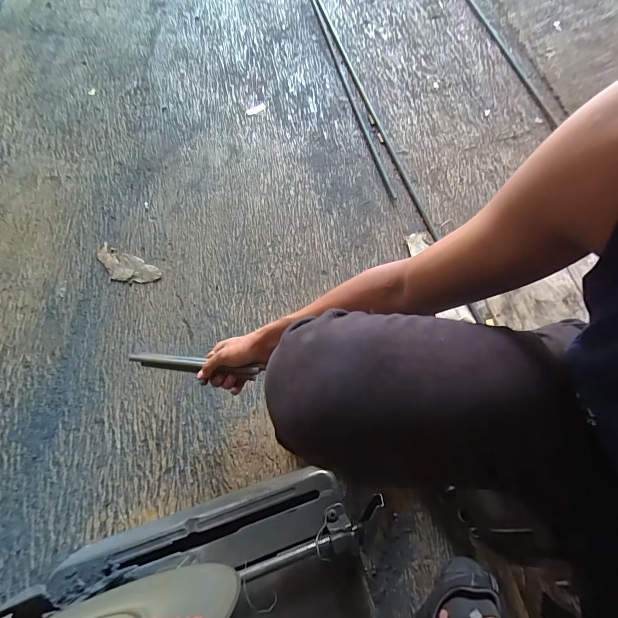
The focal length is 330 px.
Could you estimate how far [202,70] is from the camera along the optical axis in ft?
3.253

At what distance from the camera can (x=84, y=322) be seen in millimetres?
683

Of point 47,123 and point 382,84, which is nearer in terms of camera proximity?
point 47,123

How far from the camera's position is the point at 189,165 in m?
0.841

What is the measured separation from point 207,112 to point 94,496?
963 millimetres

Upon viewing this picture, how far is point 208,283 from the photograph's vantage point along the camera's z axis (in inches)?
28.52

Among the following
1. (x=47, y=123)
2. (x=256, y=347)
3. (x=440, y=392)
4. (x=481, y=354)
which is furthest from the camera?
(x=47, y=123)

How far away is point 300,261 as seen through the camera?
29.79 inches

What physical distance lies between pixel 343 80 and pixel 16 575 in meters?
1.368

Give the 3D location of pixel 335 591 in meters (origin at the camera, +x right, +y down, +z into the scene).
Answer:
(0.039, 0.420, 0.483)

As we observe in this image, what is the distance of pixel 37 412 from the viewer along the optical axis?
2.032 feet

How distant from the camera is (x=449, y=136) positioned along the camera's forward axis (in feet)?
3.076

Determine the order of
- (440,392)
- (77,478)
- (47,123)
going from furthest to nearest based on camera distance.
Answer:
(47,123), (77,478), (440,392)

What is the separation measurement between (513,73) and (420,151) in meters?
0.505

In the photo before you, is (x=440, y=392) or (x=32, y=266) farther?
(x=32, y=266)

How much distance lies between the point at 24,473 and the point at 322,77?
122.5 cm

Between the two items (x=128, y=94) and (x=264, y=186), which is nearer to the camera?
(x=264, y=186)

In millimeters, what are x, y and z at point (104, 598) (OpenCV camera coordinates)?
(-235, 332, 373)

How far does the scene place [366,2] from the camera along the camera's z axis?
1.178 meters

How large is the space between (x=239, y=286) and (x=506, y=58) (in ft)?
3.853

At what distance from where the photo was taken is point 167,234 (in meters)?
0.770

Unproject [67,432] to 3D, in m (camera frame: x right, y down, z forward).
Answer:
(-0.453, 0.231, 0.610)

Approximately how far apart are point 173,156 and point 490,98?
962 millimetres
